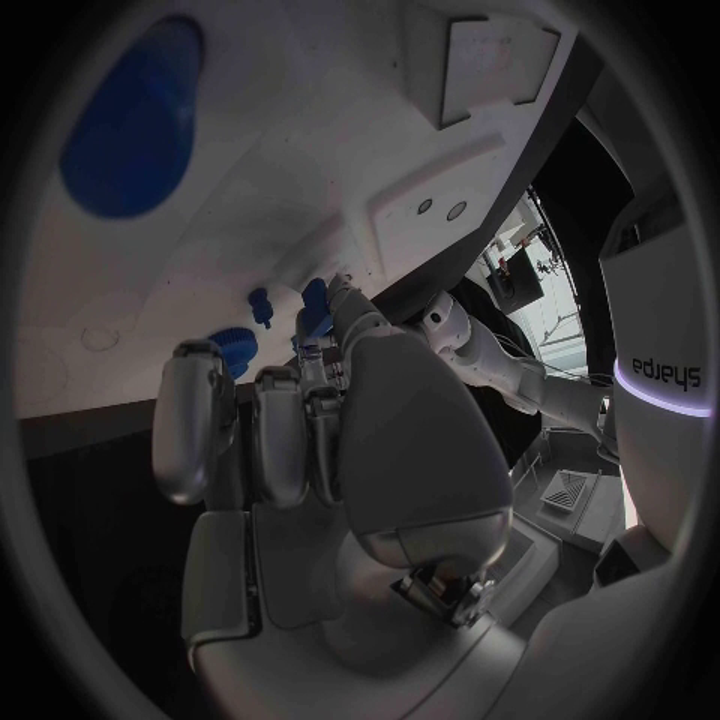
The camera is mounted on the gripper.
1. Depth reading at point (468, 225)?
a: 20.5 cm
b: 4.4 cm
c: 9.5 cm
a
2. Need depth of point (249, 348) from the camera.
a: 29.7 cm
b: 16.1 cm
b
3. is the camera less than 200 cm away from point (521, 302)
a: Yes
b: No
a
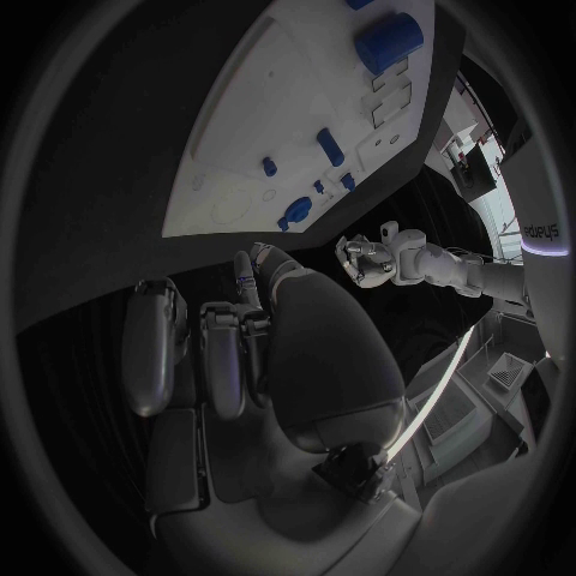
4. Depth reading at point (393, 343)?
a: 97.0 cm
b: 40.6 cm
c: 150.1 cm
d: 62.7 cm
a
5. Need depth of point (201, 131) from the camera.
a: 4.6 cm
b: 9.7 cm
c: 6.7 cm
b
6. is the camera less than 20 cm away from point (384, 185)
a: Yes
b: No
b
